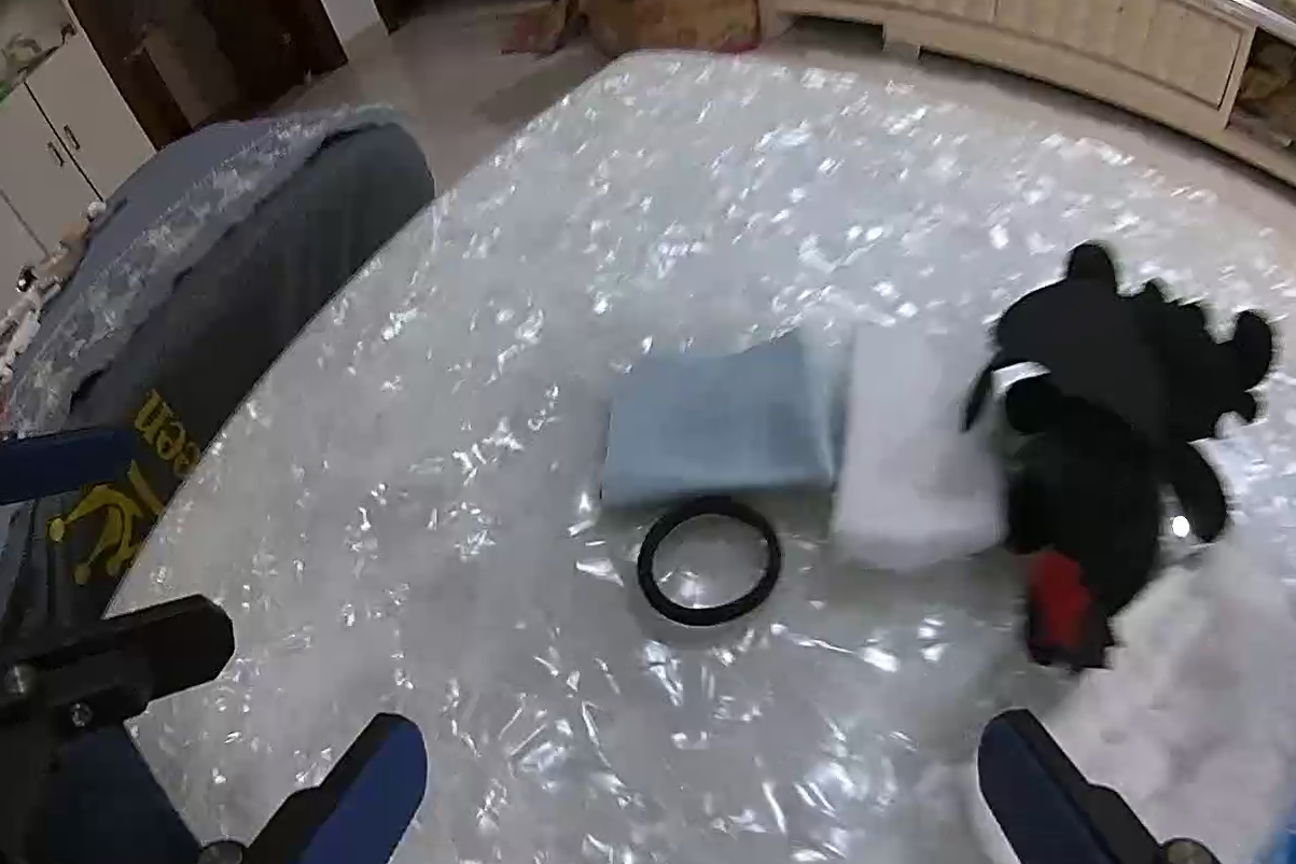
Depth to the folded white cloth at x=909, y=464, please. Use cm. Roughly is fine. Around 21 centimeters.
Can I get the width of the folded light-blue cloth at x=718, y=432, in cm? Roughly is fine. Around 9 centimeters.
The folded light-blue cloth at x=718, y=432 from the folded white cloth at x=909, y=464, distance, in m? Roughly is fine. Around 0.07 meters.
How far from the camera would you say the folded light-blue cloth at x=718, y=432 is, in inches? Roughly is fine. Around 9 inches.
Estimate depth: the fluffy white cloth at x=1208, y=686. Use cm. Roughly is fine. Around 15 centimeters.
